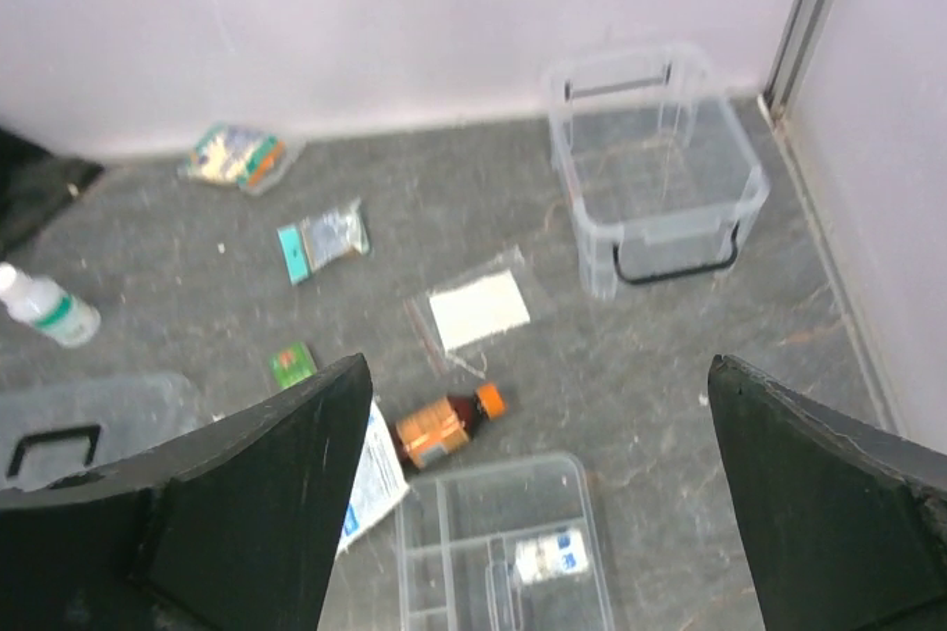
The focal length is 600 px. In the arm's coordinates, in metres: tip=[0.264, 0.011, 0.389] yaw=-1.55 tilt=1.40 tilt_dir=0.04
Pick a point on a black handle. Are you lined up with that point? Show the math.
Black handle: at (716, 266)
Spot straight below the gripper: (574, 551)
Offset right in the image ≈ 0.132 m
Offset up in the image ≈ 0.228 m
Image right, in the arm's axes = (cos(yaw), sin(yaw)) = (cos(-1.55), sin(-1.55)) = (0.021, -1.000)
Image up, in the arm's axes = (-sin(yaw), cos(yaw)) = (1.000, 0.021)
Move = offset right × image right + offset up × image up = 0.132 × (0.021, -1.000) + 0.228 × (1.000, 0.021) = (0.231, -0.127) m
New position = tip + move = (0.264, 0.011) + (0.231, -0.127) = (0.495, -0.116) m
Length of the move = √(0.231² + (-0.127)²) = 0.264 m
Lined up (within 0.02 m)? 0.264 ≥ 0.02, so no
